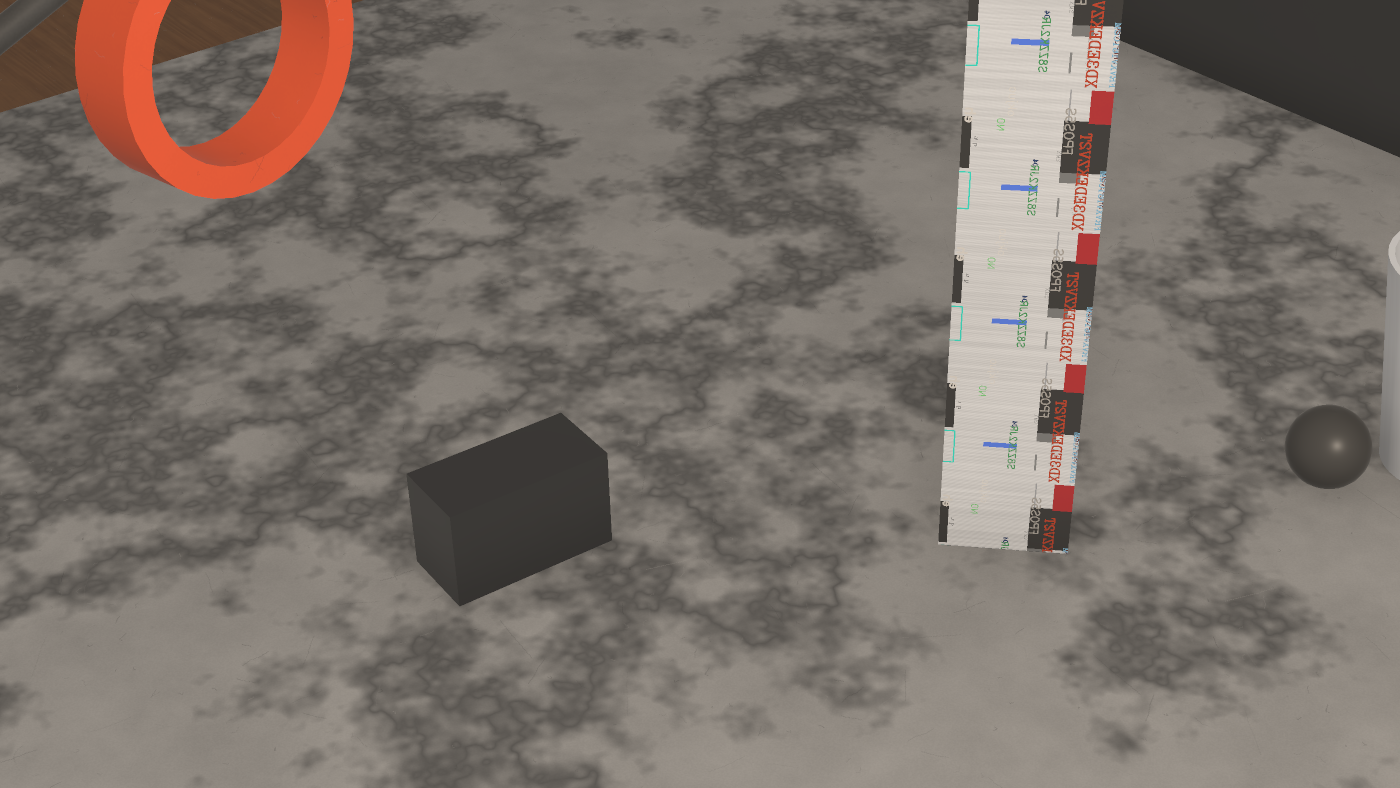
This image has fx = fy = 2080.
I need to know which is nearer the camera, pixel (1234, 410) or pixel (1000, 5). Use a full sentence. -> Weighing pixel (1234, 410) against pixel (1000, 5) for camera distance, the nearer is pixel (1000, 5).
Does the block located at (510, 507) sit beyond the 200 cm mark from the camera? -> No.
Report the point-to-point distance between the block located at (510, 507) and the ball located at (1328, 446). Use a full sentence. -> The block located at (510, 507) and the ball located at (1328, 446) are 37.7 cm apart.
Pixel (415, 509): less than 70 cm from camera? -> No.
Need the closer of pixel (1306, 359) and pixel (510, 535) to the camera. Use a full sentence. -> Of pixel (510, 535) and pixel (1306, 359), the one nearer the lens is pixel (510, 535).
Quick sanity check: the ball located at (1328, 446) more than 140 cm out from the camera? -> No.
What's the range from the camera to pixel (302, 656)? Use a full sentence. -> Measured from the camera, pixel (302, 656) is 90.3 cm away.
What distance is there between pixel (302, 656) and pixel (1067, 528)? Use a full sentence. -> The Euclidean distance from pixel (302, 656) to pixel (1067, 528) measures 34.5 cm.
